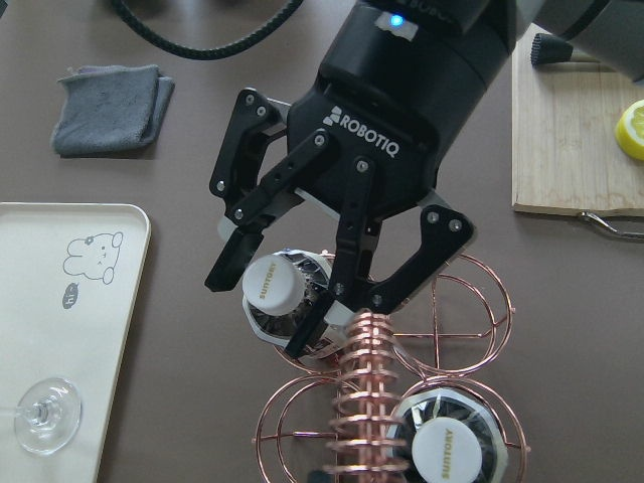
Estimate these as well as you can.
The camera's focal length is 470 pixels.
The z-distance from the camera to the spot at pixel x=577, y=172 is 45.7cm.
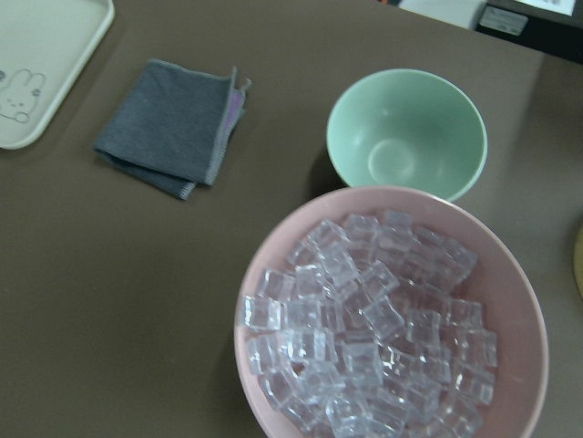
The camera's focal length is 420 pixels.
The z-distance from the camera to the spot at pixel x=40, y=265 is 39.8cm.
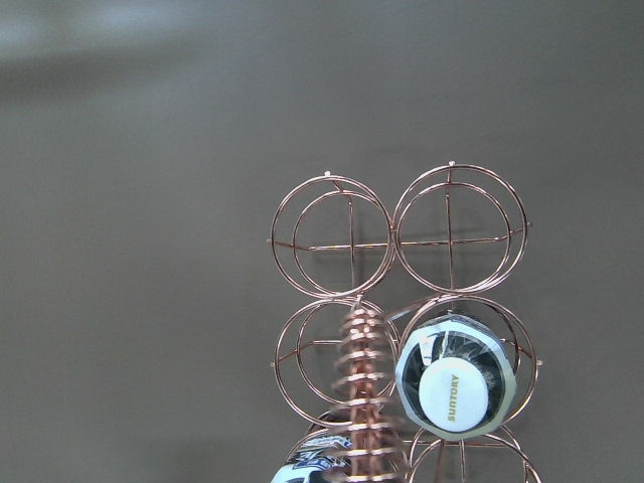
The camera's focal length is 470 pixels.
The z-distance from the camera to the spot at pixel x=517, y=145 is 42.6cm.
